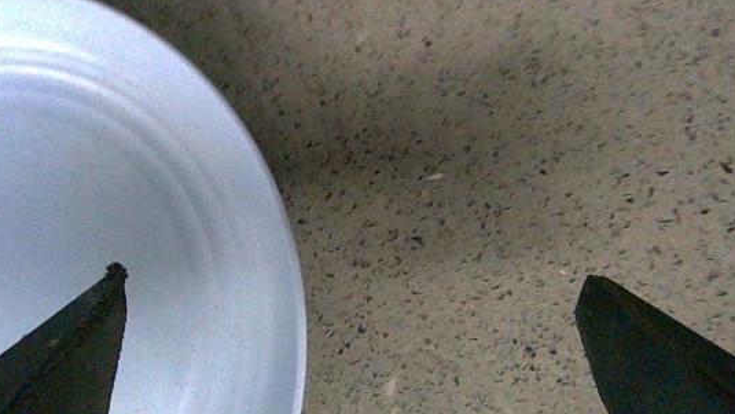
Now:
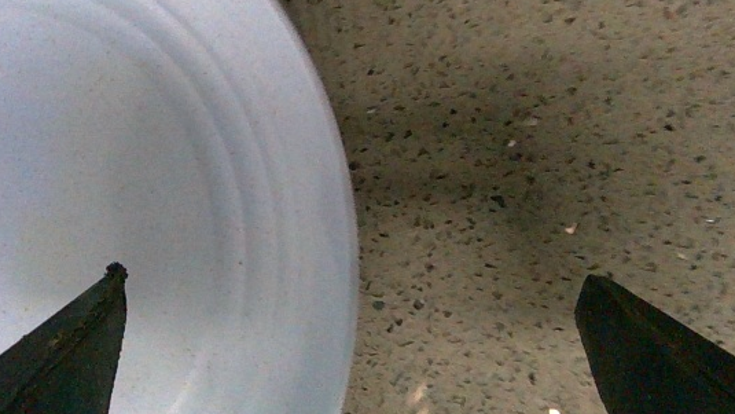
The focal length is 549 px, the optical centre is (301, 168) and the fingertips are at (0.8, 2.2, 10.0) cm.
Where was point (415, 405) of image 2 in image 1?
[366, 412]
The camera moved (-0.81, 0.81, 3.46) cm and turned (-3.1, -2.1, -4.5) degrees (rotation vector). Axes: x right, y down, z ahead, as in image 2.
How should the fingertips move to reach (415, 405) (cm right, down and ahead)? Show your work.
Same point in image 1: (366, 412)
Lens distortion: small
Corrected for the turn = (366, 412) rotated by (3.1, 2.1, 4.5) degrees = (367, 383)
Shift in x = 367 − 415 = -48 px
Pixels from centre = 367 − 301 = 66 px
Depth = (focal length × move right − pixels from centre × move ahead) ÷ shift = (549 × (-0.81) − 66 × 3.46) ÷ (-48) = (-444.69 − 228.36) ÷ (-48) = -673.05 ÷ (-48) = 14.0 cm
Right of the camera = (x − centre x) × depth ÷ focal length = (415 − 301) × 14.0 ÷ 549 = 2.9 cm
Down from the camera = (y − centre y) × depth ÷ focal length = (405 − 168) × 14.0 ÷ 549 = 6.0 cm
Offset = (right, down, depth) − fingertips = (2.9, 6.0, 14.0) − (0.8, 2.2, 10.0) = (2.1, 3.8, 4.0) cm
Is that point where the fingertips would close? no
